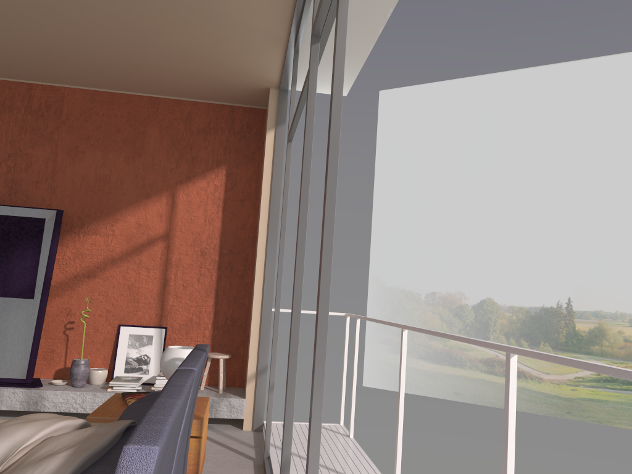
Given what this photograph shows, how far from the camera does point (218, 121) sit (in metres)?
5.68

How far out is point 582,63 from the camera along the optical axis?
19.8 metres

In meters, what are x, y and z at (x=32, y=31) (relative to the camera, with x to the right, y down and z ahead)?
(-2.26, -1.63, 4.35)

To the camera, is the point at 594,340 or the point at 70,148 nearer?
the point at 70,148

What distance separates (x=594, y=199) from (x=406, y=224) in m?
6.98

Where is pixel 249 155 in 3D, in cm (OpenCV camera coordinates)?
(-69, -85, 569)

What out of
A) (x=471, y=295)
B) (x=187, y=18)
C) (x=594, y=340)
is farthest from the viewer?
(x=471, y=295)

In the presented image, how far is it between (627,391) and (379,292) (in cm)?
944

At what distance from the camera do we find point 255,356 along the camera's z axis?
4929 mm

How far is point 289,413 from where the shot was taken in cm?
227

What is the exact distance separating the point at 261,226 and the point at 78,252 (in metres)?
1.86

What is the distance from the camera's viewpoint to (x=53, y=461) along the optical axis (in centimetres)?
129

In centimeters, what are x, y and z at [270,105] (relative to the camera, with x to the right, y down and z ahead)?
(-43, -124, 518)

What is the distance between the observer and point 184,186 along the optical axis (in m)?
5.57

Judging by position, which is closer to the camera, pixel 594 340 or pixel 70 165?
pixel 70 165

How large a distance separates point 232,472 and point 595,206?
18.6 m

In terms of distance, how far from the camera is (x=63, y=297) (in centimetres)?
530

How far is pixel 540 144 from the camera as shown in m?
20.2

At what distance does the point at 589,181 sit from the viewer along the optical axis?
1916 centimetres

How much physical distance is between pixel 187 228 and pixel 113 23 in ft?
6.83

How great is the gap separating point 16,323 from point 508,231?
60.5 feet

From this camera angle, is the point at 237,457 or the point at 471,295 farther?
the point at 471,295

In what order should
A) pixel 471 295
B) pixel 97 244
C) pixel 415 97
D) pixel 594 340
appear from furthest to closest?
pixel 415 97 > pixel 471 295 > pixel 594 340 > pixel 97 244
